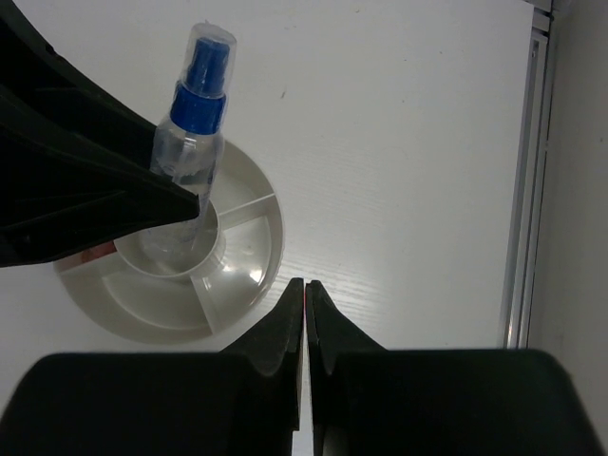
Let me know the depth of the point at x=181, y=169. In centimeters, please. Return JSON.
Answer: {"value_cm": 17.6}
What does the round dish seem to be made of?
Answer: It seems to be made of plastic.
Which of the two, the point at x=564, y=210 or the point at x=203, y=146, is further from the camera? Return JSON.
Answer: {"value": "point at x=564, y=210"}
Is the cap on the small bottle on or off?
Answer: The clear cap is on the bottle.
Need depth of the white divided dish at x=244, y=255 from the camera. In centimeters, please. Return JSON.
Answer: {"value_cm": 33.1}
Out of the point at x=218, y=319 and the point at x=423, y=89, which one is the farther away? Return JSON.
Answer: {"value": "point at x=423, y=89"}
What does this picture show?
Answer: A dark gripper and a small clear spray bottle with a blue top are over a round white divided dish on a pale surface.
